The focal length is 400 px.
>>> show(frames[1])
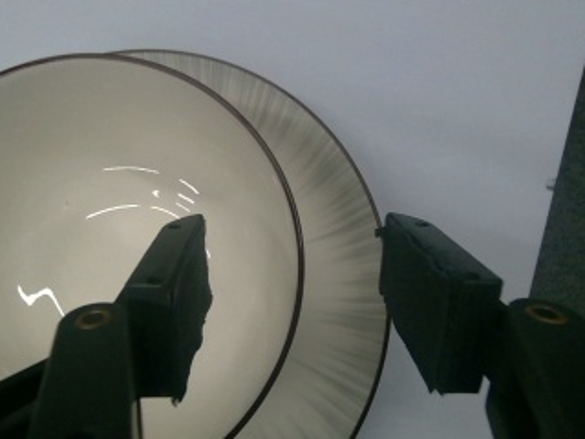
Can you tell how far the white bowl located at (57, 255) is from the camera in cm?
I'd say 16.4 cm.

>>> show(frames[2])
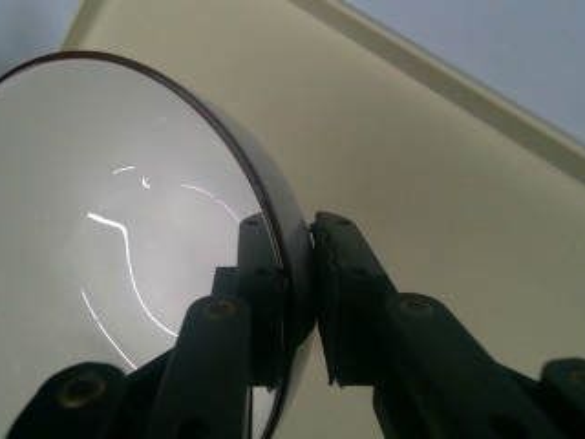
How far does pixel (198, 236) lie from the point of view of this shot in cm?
Estimated at 14.8 cm.

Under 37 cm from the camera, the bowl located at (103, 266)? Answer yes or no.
yes

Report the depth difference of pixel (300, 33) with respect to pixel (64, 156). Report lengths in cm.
It's 7.5 cm deeper.

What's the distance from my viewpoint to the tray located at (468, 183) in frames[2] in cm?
18.0 cm, roughly.

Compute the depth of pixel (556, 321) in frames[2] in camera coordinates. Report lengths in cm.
Pixel (556, 321) in frames[2] sits about 17.0 cm away.

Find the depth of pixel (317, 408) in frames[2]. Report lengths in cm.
The depth is 20.1 cm.

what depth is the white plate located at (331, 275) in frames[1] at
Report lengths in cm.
About 15.4 cm.

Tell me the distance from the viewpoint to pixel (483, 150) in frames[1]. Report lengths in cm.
Around 19.0 cm.

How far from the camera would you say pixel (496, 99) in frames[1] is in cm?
Somewhere near 19.3 cm.

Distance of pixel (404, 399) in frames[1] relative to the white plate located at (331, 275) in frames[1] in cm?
~6.1 cm

